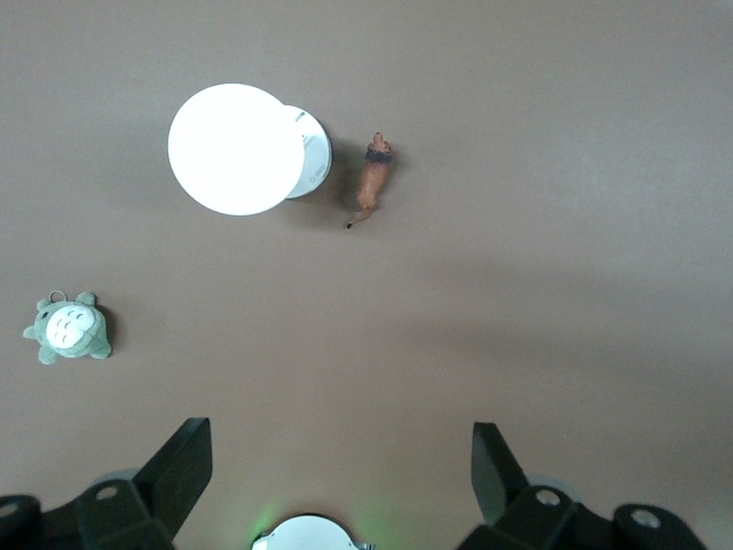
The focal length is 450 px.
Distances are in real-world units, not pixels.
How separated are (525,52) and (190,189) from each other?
46.4cm

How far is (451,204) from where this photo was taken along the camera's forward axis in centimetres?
61.9

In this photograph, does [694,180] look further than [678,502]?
No

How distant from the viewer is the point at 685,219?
0.622 m

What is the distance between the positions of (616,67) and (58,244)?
80.9cm

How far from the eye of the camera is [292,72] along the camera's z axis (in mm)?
585

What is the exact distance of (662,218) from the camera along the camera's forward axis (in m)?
0.621

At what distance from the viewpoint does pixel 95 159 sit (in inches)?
23.94

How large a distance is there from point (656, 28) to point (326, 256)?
0.527 metres

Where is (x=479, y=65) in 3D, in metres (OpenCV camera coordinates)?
(0.144, -0.283, 0.583)

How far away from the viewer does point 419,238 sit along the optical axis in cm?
62.9

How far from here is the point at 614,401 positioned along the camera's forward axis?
677 mm

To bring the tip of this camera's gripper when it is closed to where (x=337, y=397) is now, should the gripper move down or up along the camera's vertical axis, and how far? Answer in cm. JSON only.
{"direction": "down", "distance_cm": 11.6}

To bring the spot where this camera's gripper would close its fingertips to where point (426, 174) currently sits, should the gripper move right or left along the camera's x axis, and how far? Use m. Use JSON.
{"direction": "right", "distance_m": 0.088}

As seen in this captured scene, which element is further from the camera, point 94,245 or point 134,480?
point 94,245

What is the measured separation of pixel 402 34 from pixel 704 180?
46.1 cm

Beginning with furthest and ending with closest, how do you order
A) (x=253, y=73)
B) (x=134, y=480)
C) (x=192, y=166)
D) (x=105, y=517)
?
(x=253, y=73) > (x=192, y=166) > (x=134, y=480) > (x=105, y=517)

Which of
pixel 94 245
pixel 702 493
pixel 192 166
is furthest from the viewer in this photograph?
pixel 702 493

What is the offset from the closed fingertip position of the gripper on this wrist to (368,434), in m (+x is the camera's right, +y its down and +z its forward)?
(0.007, 0.179, 0.525)

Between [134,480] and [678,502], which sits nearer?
[134,480]

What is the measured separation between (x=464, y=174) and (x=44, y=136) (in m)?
0.578

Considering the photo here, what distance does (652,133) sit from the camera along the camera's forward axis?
0.599 metres

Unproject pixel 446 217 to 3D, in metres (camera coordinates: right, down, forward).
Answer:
(0.106, -0.088, 0.623)

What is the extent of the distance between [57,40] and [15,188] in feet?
0.684

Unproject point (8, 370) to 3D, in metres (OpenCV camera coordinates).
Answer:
(-0.551, 0.138, 0.671)

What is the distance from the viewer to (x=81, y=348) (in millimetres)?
606

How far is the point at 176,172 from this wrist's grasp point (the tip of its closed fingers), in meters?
0.310
